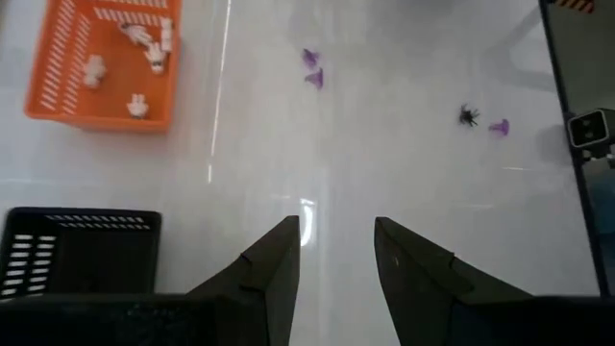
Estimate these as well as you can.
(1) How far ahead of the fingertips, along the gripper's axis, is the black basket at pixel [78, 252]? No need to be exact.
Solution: Approx. 15 cm.
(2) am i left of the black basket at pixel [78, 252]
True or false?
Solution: False.
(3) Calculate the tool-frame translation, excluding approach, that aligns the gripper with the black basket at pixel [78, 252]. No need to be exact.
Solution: Left by 23 cm / down by 11 cm.
